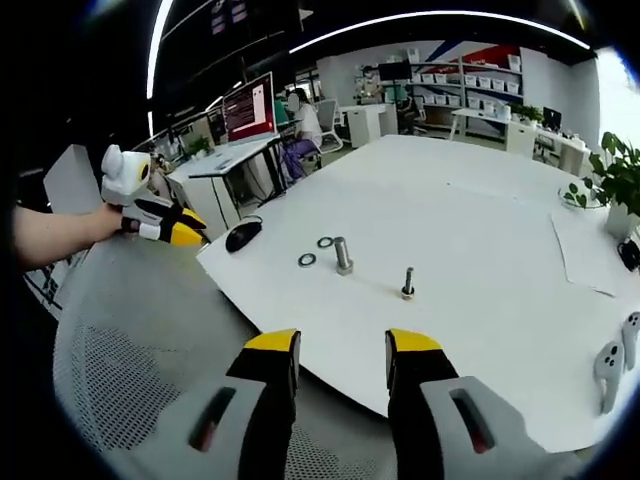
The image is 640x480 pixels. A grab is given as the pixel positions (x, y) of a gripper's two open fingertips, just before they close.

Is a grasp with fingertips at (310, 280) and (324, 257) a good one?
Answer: No

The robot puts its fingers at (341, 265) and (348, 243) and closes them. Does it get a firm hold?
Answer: Yes

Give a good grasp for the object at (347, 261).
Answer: [[325, 261], [359, 249]]

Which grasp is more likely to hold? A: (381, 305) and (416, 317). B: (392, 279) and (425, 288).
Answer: B

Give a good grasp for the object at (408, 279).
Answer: [[392, 284], [424, 282]]

